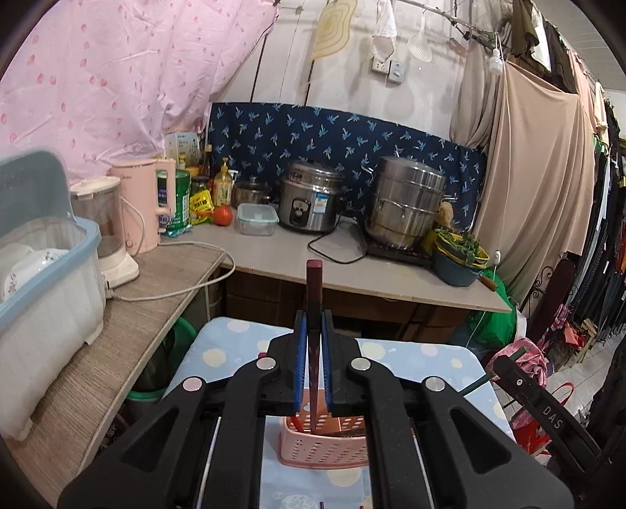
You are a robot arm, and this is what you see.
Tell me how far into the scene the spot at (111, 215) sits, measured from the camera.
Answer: about 38.5 cm
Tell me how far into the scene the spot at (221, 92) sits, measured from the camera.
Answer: about 96.7 cm
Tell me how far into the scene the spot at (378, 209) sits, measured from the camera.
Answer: about 84.1 cm
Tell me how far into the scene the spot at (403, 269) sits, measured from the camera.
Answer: about 82.1 cm
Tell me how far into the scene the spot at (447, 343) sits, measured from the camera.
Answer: about 98.8 cm
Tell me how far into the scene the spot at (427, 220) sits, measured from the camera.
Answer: about 81.4 cm
